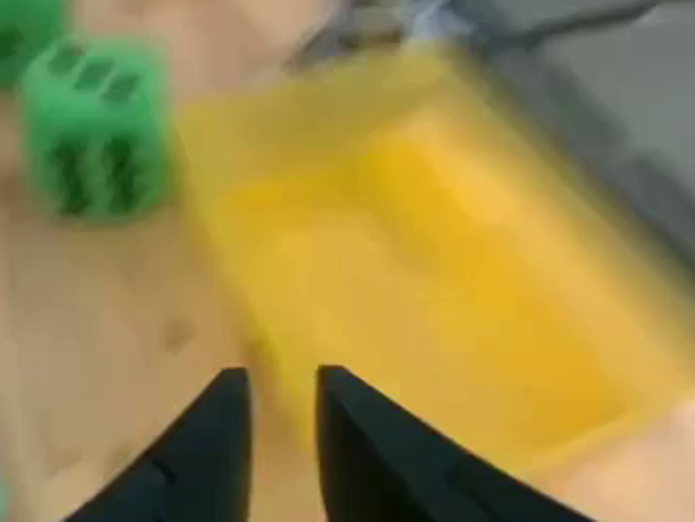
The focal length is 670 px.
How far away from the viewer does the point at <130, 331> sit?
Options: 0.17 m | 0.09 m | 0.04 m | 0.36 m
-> 0.36 m
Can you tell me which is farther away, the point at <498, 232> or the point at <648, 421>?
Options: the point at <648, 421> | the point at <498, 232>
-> the point at <498, 232>
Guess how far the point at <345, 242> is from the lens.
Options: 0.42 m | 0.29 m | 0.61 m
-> 0.42 m
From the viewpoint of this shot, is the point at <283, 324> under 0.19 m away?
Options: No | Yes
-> No
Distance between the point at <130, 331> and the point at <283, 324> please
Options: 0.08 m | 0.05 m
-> 0.08 m
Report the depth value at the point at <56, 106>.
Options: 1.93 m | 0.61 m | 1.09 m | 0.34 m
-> 0.34 m
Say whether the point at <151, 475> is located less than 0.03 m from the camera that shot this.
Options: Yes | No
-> No
